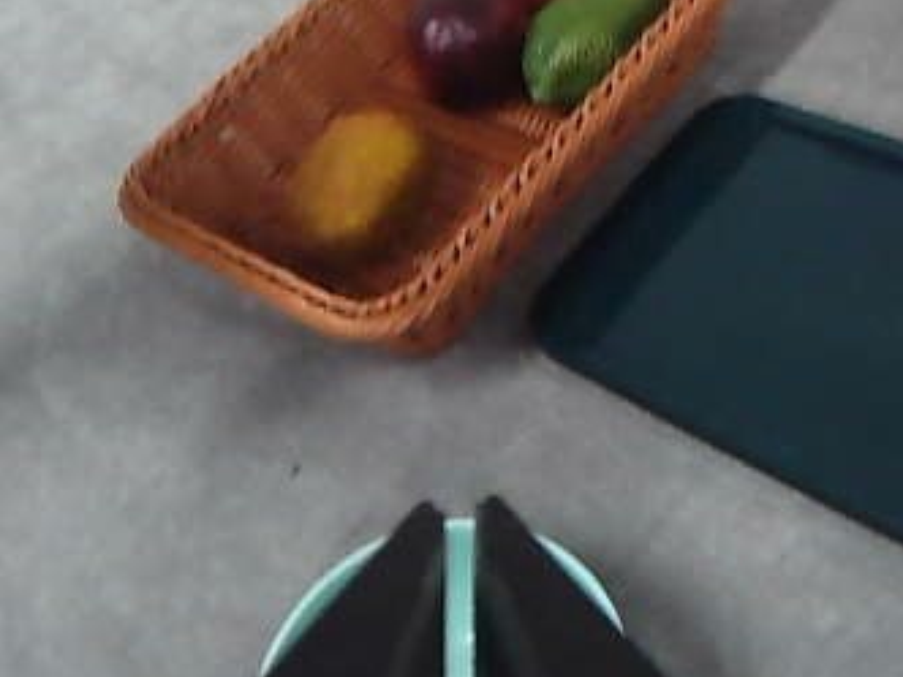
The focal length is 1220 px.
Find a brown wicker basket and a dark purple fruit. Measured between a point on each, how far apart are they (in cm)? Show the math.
Brown wicker basket: at (205, 188), depth ≈ 59.2 cm
Dark purple fruit: at (466, 25), depth ≈ 56.7 cm
Offset in the image plane ≈ 14.6 cm
Depth offset = 59.2 − 56.7 = 2.5 cm
Total distance = √(offset in the image plane² + depth offset²) = √(14.6² + 2.5²) = 14.8 cm
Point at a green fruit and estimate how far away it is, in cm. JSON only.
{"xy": [610, 4], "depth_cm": 55.1}
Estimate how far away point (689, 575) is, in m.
0.427
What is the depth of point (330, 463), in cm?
50.4
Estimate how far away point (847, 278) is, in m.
0.485
